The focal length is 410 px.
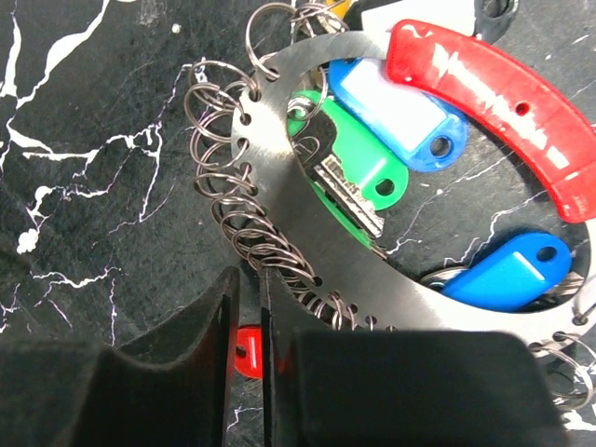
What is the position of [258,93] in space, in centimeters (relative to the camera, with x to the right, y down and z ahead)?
(-1.3, -4.1, 12.7)

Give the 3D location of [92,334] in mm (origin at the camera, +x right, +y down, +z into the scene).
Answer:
(-99, 53, 186)

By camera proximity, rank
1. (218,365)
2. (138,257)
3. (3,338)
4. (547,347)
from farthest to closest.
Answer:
(3,338), (138,257), (547,347), (218,365)

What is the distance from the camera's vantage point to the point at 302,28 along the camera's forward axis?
0.130 metres

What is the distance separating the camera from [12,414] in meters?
0.028

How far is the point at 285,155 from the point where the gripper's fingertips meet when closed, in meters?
0.047

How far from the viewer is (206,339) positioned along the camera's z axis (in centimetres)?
8.2

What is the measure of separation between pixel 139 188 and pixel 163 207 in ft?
0.040

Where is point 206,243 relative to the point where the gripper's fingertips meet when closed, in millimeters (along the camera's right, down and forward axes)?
(-18, -11, 12)

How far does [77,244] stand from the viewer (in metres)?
0.171

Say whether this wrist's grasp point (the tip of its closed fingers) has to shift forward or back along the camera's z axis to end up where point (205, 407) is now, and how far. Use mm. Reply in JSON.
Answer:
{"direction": "back", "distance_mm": 68}

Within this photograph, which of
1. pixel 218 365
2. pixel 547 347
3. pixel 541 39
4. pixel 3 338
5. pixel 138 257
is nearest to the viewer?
pixel 218 365

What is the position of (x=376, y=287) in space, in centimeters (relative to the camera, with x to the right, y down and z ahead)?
(2.7, 2.2, 14.2)

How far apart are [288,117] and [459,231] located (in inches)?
2.76

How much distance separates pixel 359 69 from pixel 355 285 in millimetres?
71

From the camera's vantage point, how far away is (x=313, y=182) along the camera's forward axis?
137mm

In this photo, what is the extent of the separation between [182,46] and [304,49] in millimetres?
46

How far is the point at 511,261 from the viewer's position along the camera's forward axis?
0.443ft

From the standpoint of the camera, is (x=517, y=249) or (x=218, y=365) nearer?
(x=218, y=365)

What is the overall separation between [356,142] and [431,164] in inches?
0.94

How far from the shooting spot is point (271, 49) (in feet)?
0.439

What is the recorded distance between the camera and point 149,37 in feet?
0.455

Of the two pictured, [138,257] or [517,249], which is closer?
[517,249]

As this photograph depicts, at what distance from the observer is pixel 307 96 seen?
12.7 centimetres

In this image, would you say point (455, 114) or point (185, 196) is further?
point (185, 196)

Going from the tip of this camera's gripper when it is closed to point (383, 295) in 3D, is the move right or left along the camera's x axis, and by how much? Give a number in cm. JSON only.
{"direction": "right", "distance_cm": 4.8}

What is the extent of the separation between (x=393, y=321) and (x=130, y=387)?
115mm
